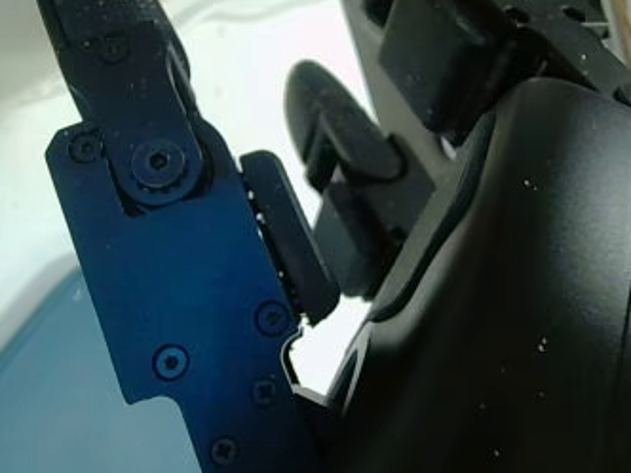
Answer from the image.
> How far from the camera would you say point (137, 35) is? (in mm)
~82 mm
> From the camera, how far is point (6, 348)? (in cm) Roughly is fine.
~27 cm
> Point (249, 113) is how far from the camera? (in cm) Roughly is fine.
~42 cm
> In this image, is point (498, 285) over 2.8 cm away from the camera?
yes
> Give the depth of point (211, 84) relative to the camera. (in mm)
~390 mm
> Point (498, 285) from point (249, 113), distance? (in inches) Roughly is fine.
~15 in
